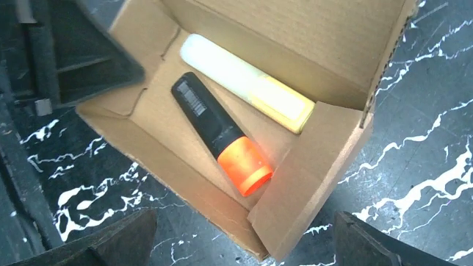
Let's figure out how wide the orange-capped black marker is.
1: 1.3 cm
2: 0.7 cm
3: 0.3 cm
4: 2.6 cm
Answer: 4
